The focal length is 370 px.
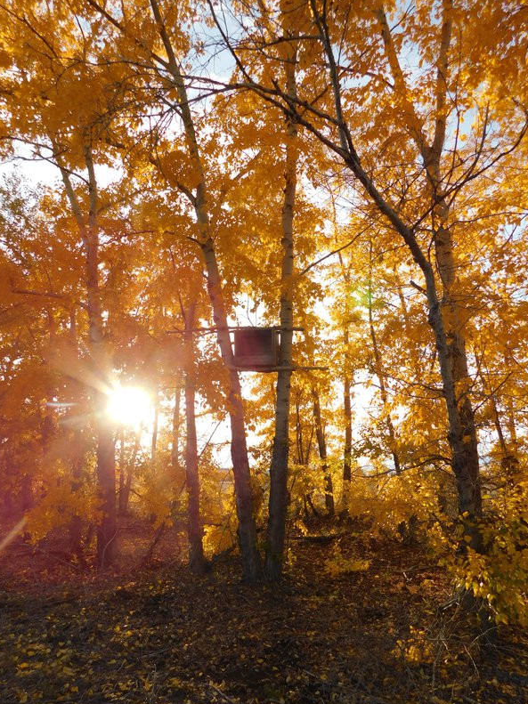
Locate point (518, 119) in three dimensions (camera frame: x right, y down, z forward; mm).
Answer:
(3246, -2966, 4791)

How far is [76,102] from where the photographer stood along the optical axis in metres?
3.89

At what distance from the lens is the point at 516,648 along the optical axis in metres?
4.18

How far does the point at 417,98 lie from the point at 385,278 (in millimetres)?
4644

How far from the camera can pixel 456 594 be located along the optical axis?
3.75 meters

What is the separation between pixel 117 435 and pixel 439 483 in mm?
6541

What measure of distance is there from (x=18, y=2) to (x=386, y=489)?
9.71 meters

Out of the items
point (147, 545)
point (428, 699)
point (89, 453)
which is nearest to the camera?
point (428, 699)

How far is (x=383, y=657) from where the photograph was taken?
394cm

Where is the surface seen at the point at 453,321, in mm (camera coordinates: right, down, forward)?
(2319, -370, 4564)

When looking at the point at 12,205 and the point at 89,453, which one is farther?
the point at 89,453

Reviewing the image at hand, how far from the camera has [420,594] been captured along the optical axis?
18.8 ft

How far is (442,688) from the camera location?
3.46 m

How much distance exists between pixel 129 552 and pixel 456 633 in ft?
25.8

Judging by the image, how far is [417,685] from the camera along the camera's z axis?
342 centimetres

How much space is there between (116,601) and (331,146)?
6881 millimetres

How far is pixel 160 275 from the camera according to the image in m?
6.91

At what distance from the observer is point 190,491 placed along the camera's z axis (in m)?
7.13

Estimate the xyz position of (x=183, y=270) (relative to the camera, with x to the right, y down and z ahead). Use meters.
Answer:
(-1.44, -1.46, 6.60)

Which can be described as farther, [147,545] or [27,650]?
[147,545]

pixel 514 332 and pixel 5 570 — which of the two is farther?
pixel 5 570

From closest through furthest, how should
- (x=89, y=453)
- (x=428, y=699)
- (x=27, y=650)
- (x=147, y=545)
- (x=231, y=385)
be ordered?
(x=428, y=699)
(x=27, y=650)
(x=231, y=385)
(x=147, y=545)
(x=89, y=453)

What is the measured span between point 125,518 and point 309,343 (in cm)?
1256
